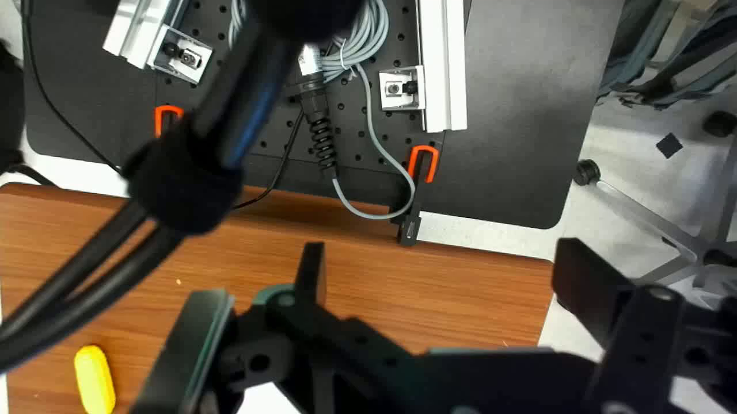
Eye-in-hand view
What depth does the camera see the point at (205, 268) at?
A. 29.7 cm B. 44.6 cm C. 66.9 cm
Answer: B. 44.6 cm
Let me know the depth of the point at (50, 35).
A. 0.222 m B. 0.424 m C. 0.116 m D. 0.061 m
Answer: B. 0.424 m
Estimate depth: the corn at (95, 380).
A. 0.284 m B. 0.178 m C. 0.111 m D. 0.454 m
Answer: D. 0.454 m
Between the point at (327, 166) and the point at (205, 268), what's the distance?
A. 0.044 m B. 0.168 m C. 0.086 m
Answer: B. 0.168 m
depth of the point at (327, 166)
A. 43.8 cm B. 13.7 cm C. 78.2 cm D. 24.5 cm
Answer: A. 43.8 cm
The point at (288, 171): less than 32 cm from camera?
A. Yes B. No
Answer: B. No
